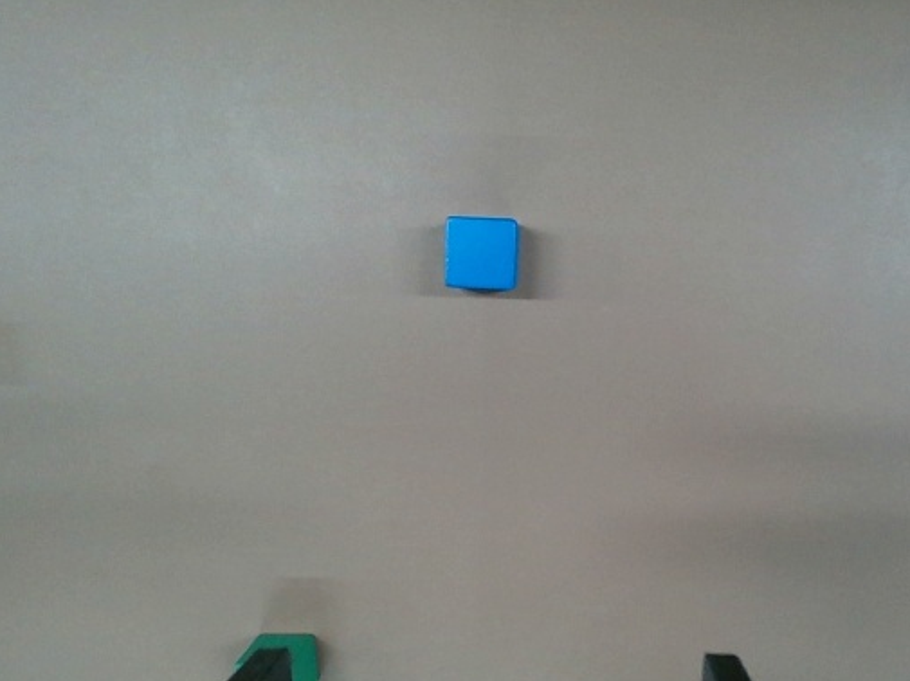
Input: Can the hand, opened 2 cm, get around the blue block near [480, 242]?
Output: nope
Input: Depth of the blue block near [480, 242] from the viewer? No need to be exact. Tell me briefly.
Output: Looks like 48 cm.
